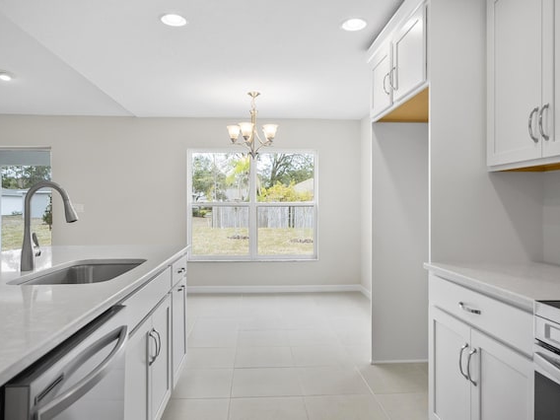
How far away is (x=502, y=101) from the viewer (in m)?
1.93

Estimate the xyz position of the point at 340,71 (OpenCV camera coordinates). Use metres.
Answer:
(0.54, -1.24, 3.51)

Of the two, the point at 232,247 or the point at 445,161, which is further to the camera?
the point at 232,247

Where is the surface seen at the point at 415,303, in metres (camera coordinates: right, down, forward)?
(1.03, 0.71, 2.97)

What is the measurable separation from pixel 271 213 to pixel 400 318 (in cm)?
284

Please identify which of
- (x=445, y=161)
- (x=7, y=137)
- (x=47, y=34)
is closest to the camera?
(x=445, y=161)

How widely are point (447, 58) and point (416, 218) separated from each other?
1261 millimetres

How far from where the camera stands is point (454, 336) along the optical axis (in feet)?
5.86

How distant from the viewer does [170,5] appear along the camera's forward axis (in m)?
2.34

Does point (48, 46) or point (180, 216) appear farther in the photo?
point (180, 216)

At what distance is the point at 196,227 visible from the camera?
213 inches

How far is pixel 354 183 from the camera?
17.8 ft

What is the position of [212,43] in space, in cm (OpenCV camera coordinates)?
(-50, -124, 290)

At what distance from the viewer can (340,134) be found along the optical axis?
5416 mm

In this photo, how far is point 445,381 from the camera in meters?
1.87

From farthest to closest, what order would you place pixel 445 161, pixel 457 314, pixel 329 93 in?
pixel 329 93 > pixel 445 161 > pixel 457 314

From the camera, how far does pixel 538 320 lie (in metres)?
1.24

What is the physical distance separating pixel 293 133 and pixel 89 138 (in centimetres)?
278

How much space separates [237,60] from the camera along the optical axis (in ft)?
10.6

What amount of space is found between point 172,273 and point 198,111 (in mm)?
3186

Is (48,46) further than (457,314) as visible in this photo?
Yes

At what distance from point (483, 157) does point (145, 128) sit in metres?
4.42

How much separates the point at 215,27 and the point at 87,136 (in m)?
3.42
